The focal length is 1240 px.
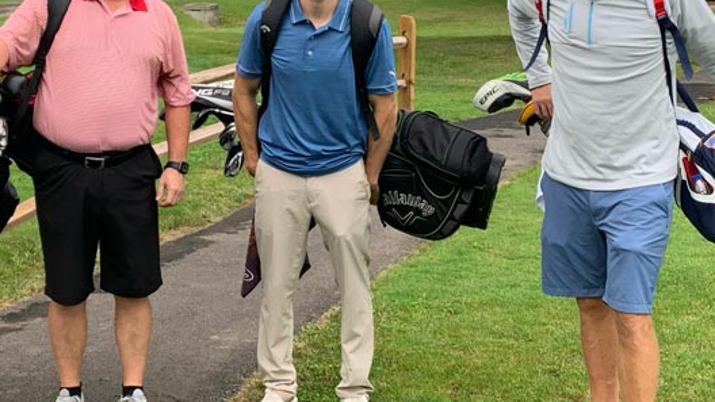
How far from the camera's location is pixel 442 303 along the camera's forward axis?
6.82 m

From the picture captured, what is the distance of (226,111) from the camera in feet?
20.2

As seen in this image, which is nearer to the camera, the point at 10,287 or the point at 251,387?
the point at 251,387

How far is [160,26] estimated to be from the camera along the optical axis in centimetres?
482

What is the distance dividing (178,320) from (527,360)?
6.08ft

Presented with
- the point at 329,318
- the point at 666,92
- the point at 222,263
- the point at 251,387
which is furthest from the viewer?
the point at 222,263

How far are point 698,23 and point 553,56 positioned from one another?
0.54 m

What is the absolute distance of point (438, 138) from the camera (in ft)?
17.0

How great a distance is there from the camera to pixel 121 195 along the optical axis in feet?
15.6

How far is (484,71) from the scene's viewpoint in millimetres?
20083

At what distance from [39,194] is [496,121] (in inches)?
405

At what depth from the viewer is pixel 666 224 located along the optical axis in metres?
4.33

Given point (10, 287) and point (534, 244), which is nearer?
point (10, 287)

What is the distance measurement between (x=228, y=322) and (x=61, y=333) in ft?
5.30

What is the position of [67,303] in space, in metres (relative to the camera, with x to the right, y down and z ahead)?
(-1.15, 0.41, 4.84)

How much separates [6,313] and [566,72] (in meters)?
3.54

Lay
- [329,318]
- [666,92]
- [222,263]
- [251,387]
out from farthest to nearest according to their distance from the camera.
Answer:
[222,263] > [329,318] > [251,387] > [666,92]

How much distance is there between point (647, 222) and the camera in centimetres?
426

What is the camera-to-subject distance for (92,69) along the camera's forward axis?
182 inches

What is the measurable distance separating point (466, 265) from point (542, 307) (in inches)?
42.0

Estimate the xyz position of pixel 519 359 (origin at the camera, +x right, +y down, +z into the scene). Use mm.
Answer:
(756, 742, 5863)

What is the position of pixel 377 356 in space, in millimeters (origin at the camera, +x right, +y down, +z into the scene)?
(92, 740, 5903)

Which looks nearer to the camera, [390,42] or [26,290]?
[390,42]
